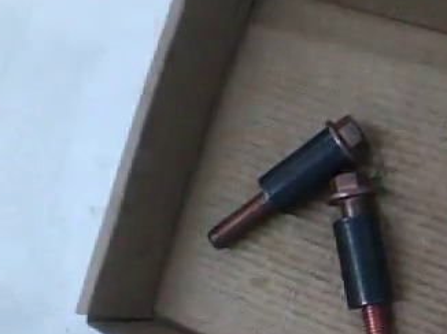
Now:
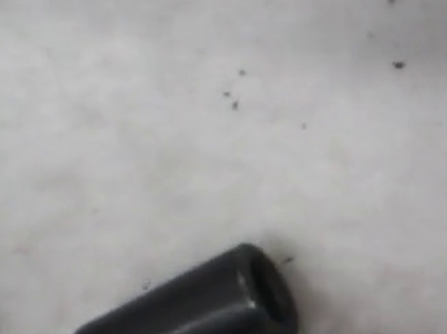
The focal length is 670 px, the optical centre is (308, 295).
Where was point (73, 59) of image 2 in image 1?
out of view
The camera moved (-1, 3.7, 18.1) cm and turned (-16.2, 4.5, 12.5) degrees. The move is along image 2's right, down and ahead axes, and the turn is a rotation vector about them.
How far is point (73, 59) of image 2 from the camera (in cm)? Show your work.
Same point in image 1: out of view, so can't triangulate
Depth by eye ≈ 10.6 cm
